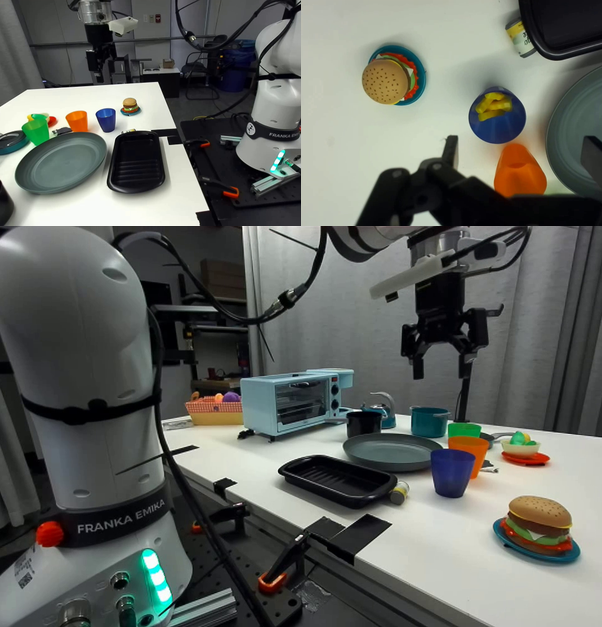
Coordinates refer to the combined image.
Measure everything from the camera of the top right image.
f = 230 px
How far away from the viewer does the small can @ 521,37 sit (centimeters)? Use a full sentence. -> Relative to the camera, the small can @ 521,37 sits at a depth of 32.3 centimeters.
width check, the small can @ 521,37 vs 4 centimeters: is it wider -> No
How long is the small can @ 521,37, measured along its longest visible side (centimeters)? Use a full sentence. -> In real life, the small can @ 521,37 is about 5.4 centimeters long.
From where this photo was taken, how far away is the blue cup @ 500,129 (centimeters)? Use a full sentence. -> The distance from the camera to the blue cup @ 500,129 comes out to 35.6 centimeters.
